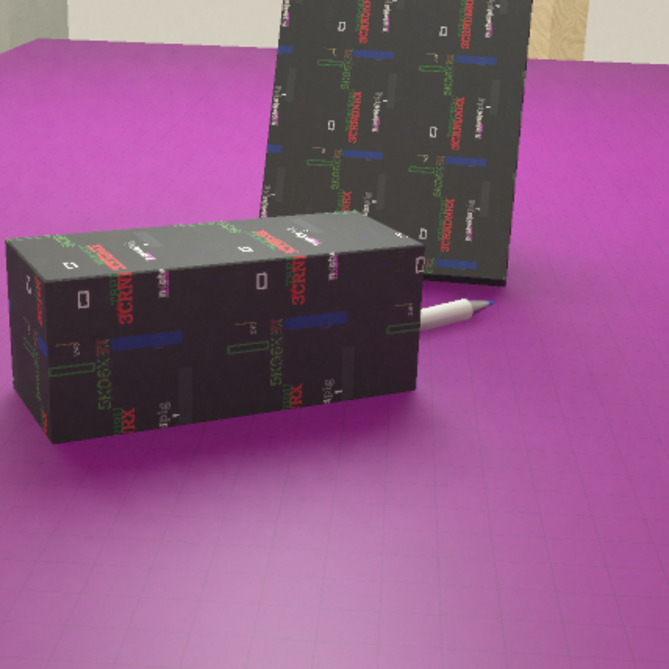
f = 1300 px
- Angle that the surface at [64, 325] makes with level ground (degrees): 90
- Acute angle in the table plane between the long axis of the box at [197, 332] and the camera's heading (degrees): 63
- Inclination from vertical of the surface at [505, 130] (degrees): 25
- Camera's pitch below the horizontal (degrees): 19
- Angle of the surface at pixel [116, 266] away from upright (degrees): 89
